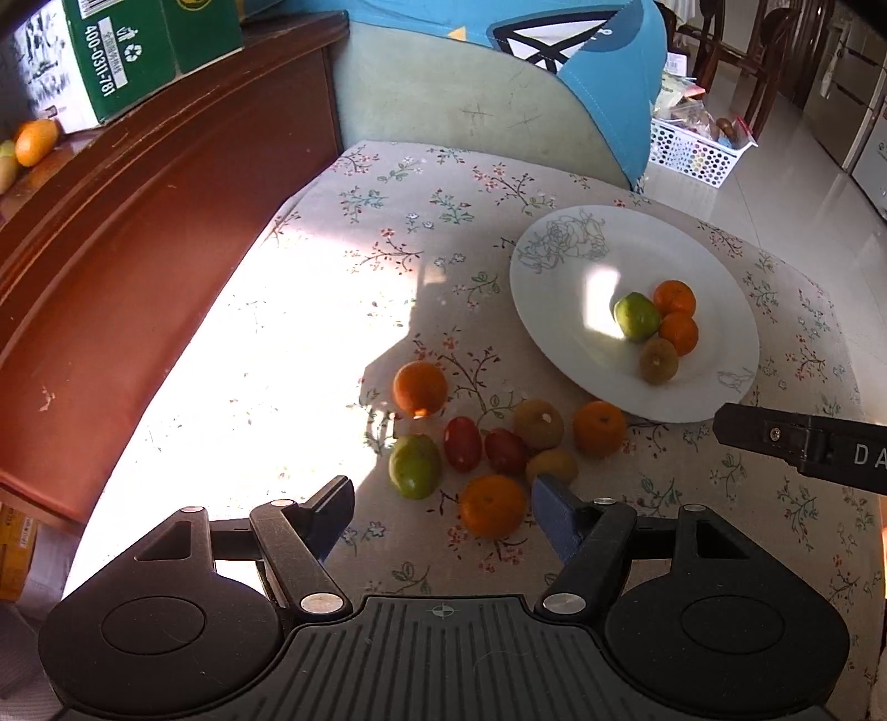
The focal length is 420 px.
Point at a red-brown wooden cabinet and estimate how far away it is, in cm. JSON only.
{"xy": [138, 249], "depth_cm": 20.4}
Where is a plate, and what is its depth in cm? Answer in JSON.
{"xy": [560, 310], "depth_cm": 27.5}
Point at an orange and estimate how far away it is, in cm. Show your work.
Location: (493, 505)
Endpoints: (493, 473), (493, 540)
Size in the image = 540 - 473 = 67 px
Real size ~ 3.4 cm
Depth = focal length * real size / size in the image = 420 * 3.4 / 67 = 21.3 cm
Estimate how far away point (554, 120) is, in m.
0.324
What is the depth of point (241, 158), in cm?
26.6
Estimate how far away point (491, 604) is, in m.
0.062
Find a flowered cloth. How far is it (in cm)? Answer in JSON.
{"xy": [387, 233], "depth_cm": 31.9}
